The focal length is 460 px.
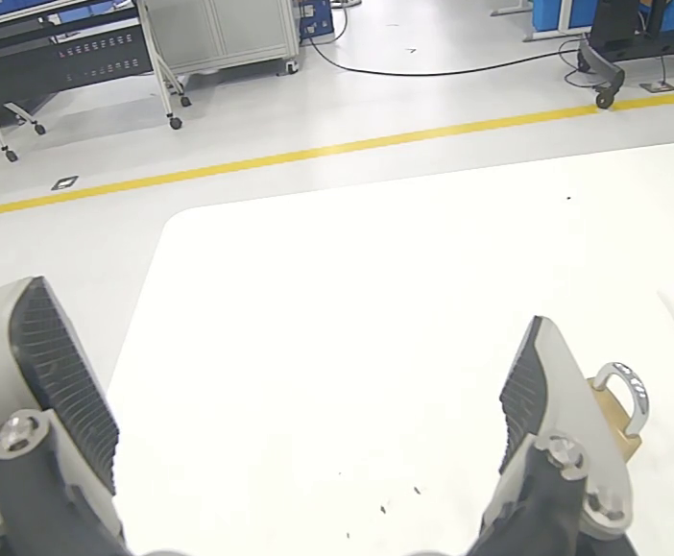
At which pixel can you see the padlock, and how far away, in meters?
[619, 412], 0.273 meters

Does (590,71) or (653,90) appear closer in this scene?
(653,90)

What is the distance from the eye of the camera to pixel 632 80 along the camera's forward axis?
2313 mm

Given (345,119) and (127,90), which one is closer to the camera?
(345,119)

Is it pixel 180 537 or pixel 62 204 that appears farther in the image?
pixel 62 204

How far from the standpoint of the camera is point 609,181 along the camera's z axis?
478 mm

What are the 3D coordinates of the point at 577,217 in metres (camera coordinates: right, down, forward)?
(0.225, -0.056, 0.444)

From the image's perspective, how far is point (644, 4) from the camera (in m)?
2.21

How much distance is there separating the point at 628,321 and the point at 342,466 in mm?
238

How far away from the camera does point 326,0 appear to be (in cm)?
360.4

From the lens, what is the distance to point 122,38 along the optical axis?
8.497 feet

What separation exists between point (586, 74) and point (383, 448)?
8.909 feet

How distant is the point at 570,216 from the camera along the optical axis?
1.459ft

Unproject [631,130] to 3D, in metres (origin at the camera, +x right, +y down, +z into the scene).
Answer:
(1.238, -0.621, 1.993)

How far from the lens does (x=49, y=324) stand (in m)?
0.10

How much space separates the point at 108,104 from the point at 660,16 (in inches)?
130.42

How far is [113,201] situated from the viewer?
7.215 ft

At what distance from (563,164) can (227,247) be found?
369mm
